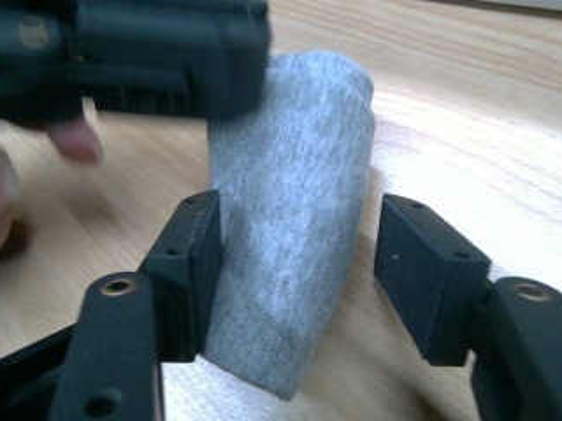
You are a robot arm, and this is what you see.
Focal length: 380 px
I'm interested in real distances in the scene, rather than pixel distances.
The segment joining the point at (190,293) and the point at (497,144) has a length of 4.0 in.
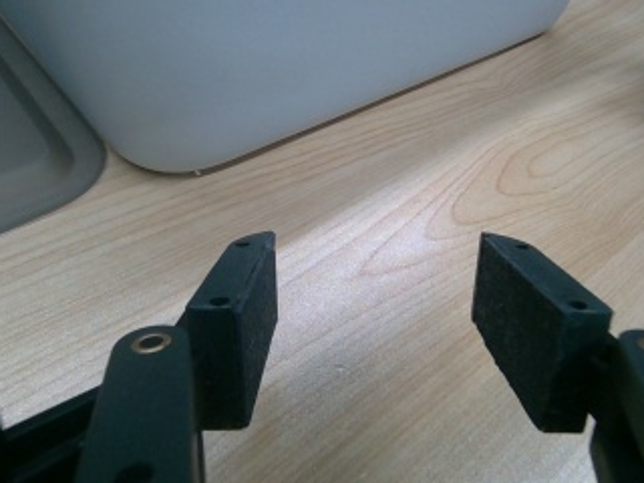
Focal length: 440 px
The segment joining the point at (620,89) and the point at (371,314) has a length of 8.9 in.
